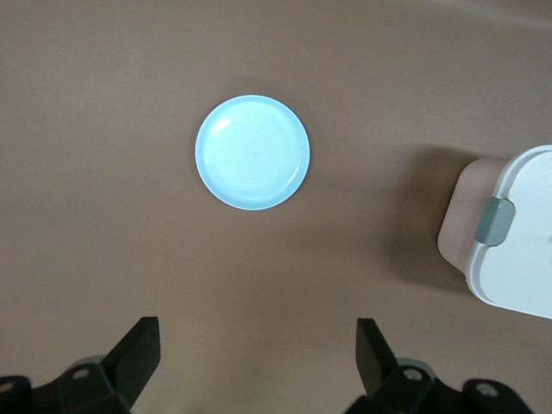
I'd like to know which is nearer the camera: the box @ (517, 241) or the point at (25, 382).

point at (25, 382)

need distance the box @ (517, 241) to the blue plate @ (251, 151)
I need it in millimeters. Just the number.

417

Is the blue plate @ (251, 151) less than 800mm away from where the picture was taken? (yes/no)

Yes

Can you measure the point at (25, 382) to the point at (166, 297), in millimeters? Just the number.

534

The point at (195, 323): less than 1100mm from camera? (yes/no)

Yes

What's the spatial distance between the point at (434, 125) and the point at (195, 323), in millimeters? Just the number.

557

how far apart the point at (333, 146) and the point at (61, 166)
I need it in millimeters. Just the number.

453

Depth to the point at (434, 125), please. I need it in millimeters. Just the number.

578

